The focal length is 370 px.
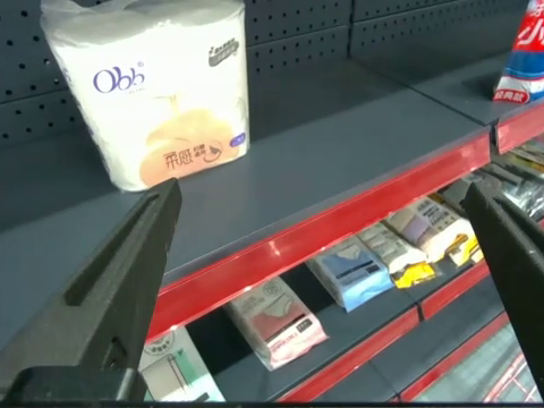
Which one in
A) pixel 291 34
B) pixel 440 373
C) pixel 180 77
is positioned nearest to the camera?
pixel 180 77

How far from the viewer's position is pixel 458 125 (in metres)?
0.477

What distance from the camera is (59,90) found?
0.496 m

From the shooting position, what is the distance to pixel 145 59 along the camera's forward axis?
0.331 meters

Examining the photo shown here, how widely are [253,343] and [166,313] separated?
16.30 inches

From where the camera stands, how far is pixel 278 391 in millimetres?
652

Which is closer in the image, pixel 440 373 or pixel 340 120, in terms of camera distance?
pixel 340 120

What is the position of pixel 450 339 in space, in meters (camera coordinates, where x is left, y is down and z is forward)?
(-0.541, 0.410, 1.078)

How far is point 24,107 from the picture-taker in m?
0.486

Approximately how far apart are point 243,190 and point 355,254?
470 millimetres

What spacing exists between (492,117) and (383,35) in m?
0.312

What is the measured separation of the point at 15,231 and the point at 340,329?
56.4 centimetres

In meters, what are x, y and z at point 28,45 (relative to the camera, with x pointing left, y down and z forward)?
(0.288, -0.188, 0.464)

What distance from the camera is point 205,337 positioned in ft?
2.429

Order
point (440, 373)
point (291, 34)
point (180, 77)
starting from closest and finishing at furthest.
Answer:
point (180, 77)
point (291, 34)
point (440, 373)

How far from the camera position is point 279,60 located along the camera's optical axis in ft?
2.054

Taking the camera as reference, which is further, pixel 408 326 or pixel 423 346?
pixel 423 346

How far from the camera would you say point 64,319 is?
84 mm

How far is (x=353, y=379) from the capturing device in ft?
3.374

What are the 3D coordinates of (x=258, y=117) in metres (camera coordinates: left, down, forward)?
(0.017, -0.121, 0.525)

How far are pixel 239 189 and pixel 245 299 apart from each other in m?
0.405

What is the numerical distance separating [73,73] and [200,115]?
11.4 cm
